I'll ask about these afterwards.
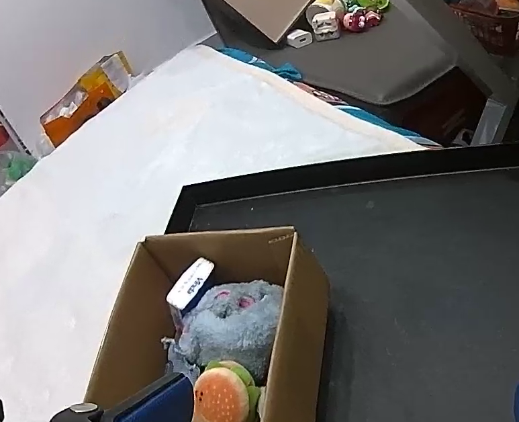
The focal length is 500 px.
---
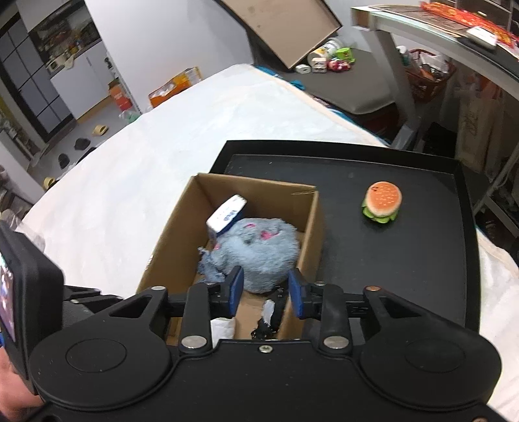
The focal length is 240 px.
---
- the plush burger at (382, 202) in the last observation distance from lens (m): 0.287
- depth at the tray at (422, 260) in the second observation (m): 0.264
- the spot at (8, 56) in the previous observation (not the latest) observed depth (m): 1.504
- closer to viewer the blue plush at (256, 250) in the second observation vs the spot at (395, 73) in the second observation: blue plush at (256, 250) in the second observation
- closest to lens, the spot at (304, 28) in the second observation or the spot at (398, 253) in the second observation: spot at (398, 253) in the second observation
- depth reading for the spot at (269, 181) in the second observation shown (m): 0.254
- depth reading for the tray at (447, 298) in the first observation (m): 0.401
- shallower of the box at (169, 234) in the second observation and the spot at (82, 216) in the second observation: box at (169, 234) in the second observation
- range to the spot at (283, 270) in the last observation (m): 0.241
